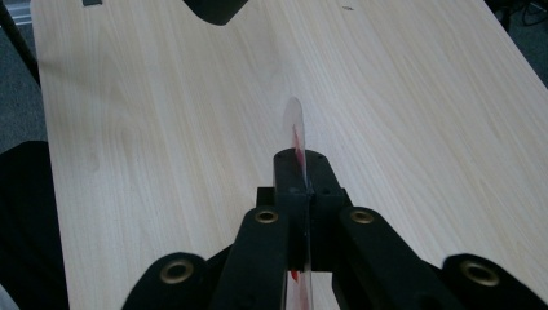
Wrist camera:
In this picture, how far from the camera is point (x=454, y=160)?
Roughly 322 millimeters
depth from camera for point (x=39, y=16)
Roughly 316 millimeters
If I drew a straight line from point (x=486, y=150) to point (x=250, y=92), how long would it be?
Roughly 288 millimeters
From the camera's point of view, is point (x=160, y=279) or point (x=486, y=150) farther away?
Point (x=486, y=150)
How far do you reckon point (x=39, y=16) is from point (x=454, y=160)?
Roughly 501 millimeters
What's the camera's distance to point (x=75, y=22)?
Roughly 319 millimeters
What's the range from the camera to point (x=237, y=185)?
Roughly 283 millimeters
